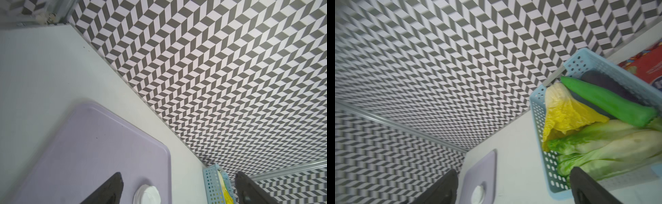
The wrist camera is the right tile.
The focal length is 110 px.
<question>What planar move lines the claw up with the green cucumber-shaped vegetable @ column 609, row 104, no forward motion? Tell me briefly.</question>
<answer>Approximately 6.8 inches to the right and 0.2 inches up.</answer>
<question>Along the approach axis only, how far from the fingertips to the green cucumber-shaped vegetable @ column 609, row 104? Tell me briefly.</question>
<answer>The green cucumber-shaped vegetable @ column 609, row 104 is 4.4 inches ahead.</answer>
